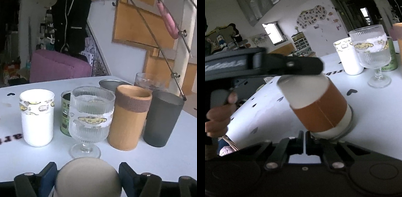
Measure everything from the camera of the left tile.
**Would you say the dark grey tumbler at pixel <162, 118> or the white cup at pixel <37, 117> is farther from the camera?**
the dark grey tumbler

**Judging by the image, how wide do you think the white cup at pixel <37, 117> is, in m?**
about 0.057 meters

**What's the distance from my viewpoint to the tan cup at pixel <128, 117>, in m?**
about 0.308 meters

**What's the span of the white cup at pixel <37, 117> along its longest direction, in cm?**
about 10.7 centimeters

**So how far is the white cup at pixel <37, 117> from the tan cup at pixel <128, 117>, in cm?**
about 15.5 centimeters

